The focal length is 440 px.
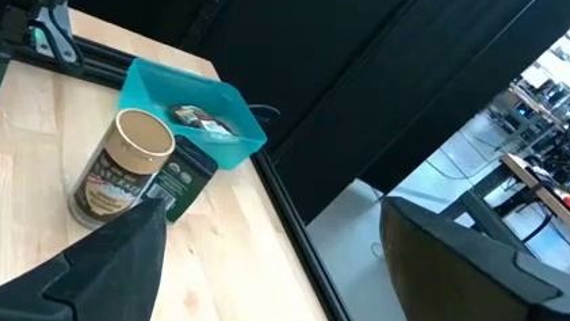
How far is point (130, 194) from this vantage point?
381 millimetres

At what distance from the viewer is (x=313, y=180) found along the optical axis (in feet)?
6.421

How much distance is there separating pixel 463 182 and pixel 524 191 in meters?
1.627

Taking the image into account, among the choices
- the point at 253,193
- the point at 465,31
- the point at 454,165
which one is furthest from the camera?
the point at 454,165

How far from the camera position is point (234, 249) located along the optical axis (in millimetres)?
510

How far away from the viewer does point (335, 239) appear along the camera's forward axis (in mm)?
2402

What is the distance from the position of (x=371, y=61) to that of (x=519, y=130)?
3215 mm

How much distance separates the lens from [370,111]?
1751mm

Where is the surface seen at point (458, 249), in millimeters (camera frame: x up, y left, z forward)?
(-16, -30, 81)

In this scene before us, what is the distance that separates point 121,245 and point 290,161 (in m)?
1.738

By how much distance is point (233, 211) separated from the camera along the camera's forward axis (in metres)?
0.559

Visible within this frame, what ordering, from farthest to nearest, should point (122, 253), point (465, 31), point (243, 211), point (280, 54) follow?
point (465, 31) → point (280, 54) → point (243, 211) → point (122, 253)

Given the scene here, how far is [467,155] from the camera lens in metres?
4.806

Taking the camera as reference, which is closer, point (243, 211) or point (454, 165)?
point (243, 211)

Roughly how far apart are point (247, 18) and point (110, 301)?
132.0cm

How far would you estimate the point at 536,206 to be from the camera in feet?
9.531

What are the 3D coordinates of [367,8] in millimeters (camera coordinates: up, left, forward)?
(483, -258, 1408)

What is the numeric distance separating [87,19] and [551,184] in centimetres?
253.4

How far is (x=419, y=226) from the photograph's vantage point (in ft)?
0.302

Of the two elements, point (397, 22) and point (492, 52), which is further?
point (492, 52)

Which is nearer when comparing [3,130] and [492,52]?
[3,130]

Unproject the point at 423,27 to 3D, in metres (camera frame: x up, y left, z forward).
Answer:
(0.454, -0.465, 1.534)

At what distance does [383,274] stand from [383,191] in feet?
2.536
